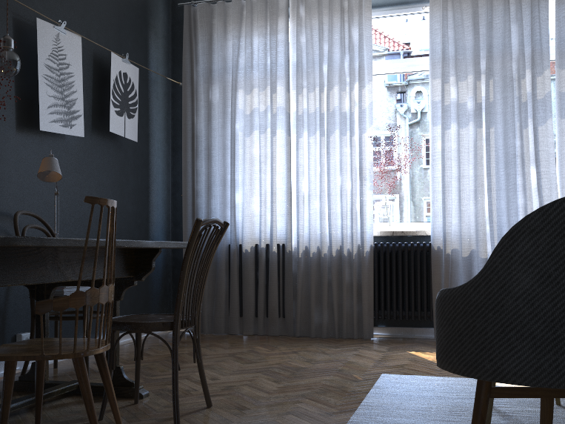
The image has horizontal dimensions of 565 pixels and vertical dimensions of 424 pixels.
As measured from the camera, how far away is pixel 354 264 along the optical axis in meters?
5.06

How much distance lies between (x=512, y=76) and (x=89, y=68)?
3016 mm

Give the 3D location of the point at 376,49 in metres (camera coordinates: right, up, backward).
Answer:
(0.79, 1.36, -5.56)

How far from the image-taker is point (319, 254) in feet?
17.0

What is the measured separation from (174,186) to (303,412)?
3.37 meters

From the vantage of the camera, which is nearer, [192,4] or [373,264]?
[373,264]

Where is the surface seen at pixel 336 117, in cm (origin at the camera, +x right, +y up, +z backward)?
(43, 74, -522)

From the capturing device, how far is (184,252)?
5483mm

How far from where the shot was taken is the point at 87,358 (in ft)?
11.2

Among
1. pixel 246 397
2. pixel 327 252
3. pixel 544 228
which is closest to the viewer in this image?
pixel 544 228

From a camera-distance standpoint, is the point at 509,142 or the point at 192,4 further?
the point at 192,4

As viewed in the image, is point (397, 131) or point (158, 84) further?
point (158, 84)

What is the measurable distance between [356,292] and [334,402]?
2.17 m

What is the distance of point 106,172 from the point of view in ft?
15.6

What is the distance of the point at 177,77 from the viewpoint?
5806 millimetres

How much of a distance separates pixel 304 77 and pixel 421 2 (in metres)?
1.17

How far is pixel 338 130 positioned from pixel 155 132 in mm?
1534

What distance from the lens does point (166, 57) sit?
577 centimetres

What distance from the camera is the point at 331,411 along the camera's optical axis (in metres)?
2.74

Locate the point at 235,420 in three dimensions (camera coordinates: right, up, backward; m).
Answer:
(-0.19, -0.84, -2.60)

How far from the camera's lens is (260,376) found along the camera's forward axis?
11.6ft

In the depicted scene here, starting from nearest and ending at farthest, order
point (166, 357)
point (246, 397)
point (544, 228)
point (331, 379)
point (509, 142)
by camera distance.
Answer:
point (544, 228) → point (246, 397) → point (331, 379) → point (166, 357) → point (509, 142)

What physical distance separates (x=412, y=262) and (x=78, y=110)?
2644 mm
